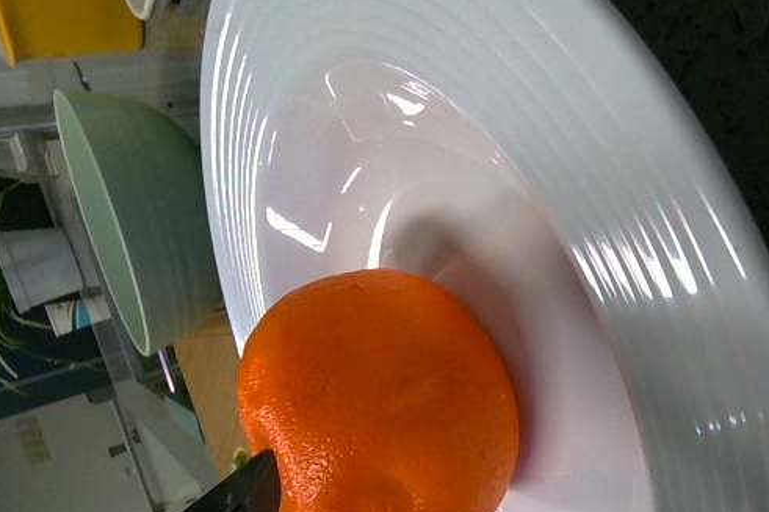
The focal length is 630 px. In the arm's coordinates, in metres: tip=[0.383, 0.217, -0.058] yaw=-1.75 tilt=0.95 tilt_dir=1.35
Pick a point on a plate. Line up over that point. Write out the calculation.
Plate: pixel (472, 158)
Where the gripper would land: (550, 451)
Error right in the image ≈ -0.047 m
Error up in the image ≈ 0.037 m
Image right, in the arm's axes = (cos(yaw), sin(yaw)) = (cos(-1.75), sin(-1.75)) = (-0.178, -0.984)
Image up, in the arm's axes = (-sin(yaw), cos(yaw)) = (0.984, -0.178)
Move = error right × image right + error up × image up = -0.047 × (-0.178, -0.984) + 0.037 × (0.984, -0.178) = (0.045, 0.040) m
Target = tip + move = (0.383, 0.217) + (0.045, 0.040) = (0.428, 0.257) m
Length of the move = √(0.045² + 0.040²) = 0.060 m
Lined up already (within 0.02 m)? 0.060 ≥ 0.02, so no
